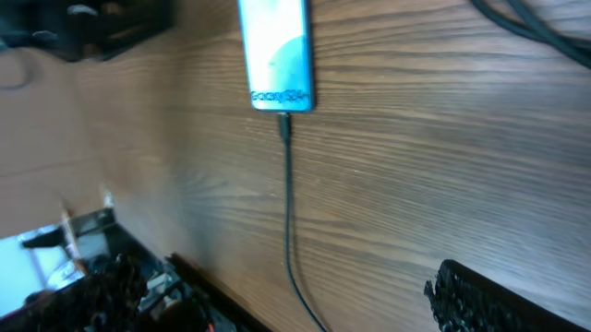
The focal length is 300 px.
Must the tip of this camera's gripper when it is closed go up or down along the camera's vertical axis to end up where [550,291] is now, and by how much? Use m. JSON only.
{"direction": "down", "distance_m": 0.035}

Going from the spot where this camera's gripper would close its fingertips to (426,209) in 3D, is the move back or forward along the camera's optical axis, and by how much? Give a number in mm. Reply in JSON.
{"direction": "forward", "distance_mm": 105}

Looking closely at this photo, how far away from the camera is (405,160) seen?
0.20 metres

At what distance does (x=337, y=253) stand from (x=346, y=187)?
2.66 inches

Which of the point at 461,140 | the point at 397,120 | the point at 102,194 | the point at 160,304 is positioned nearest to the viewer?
the point at 461,140

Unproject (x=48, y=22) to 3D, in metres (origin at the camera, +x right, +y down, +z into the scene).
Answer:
(-0.158, -0.092, 0.193)

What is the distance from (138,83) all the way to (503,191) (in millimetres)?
501

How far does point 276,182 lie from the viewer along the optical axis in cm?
30.2

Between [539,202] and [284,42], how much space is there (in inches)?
7.62

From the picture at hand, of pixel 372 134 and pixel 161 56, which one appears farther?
pixel 161 56

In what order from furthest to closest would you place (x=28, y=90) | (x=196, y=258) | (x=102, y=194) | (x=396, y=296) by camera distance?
(x=102, y=194), (x=28, y=90), (x=196, y=258), (x=396, y=296)

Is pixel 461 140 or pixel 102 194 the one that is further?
pixel 102 194

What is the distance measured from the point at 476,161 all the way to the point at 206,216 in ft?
1.19

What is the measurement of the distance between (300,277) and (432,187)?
183 millimetres

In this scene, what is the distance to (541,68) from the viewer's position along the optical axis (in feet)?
0.46

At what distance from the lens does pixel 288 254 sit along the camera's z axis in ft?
1.05

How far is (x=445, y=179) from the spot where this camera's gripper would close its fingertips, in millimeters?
133

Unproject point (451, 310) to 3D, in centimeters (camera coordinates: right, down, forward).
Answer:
(4.7, 4.3, 8.7)

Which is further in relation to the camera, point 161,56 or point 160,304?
point 160,304

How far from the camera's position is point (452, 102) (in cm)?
17.0

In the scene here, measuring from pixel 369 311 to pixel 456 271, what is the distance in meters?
0.20

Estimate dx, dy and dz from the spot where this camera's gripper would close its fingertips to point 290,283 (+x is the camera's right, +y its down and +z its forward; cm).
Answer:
(-0.2, 9.9, 24.1)

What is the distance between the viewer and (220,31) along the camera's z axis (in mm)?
298

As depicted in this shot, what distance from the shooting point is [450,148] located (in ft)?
0.58

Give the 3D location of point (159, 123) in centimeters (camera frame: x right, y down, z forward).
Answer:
(-20.7, -6.4, 46.3)

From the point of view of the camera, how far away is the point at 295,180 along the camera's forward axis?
28.1 centimetres

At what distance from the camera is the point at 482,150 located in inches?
6.56
